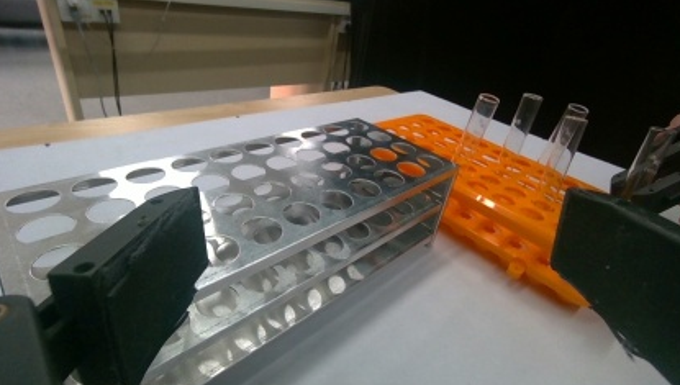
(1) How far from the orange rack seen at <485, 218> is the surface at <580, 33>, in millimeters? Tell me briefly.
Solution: Around 1026 mm, point to point.
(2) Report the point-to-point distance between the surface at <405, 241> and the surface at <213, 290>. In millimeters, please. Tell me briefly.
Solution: Close to 158 mm.
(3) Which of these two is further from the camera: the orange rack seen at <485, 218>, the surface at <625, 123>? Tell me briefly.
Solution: The farther one is the surface at <625, 123>.
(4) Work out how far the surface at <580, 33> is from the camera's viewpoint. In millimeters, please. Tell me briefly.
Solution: Estimated at 997 mm.
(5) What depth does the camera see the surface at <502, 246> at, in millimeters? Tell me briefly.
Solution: 266 mm.
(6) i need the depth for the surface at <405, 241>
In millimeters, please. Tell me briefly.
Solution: About 256 mm.
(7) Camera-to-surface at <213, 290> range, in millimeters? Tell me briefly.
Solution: Roughly 128 mm from the viewpoint.
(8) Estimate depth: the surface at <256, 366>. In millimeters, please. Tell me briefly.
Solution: 180 mm from the camera.
